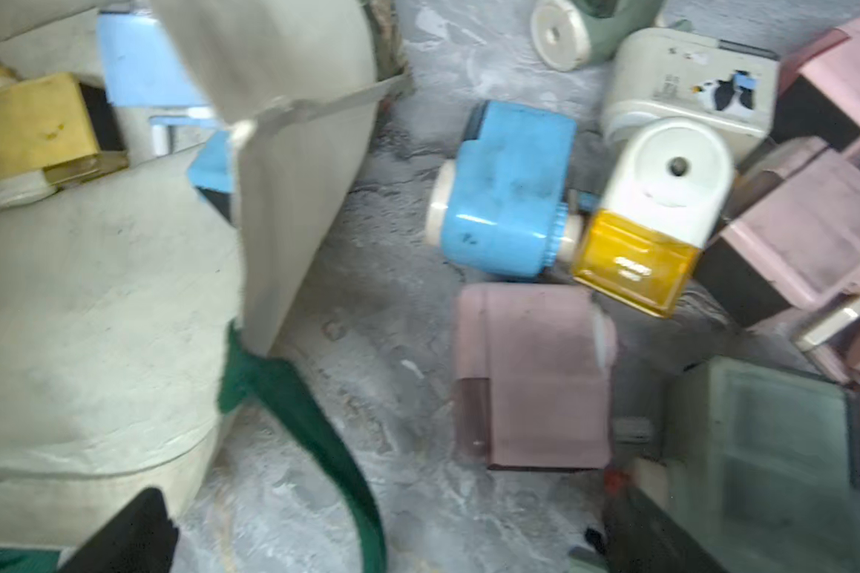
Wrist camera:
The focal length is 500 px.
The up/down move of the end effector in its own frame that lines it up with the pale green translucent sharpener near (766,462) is 77 mm down.
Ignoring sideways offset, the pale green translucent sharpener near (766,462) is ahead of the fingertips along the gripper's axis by 80 mm.
